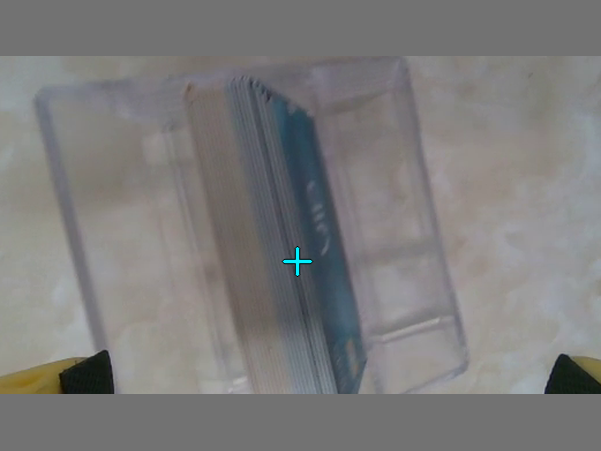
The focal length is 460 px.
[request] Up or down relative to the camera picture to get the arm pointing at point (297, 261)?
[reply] I'd say up.
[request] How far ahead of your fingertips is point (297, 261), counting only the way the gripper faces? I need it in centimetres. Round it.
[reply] Approx. 2cm.
